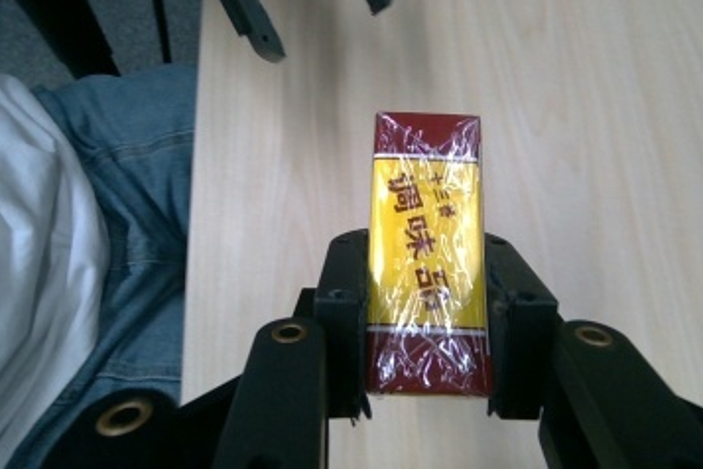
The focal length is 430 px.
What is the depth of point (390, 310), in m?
0.087
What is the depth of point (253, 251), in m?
0.272
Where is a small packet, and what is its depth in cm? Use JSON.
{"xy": [428, 357], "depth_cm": 8.4}
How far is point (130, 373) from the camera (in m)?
0.342
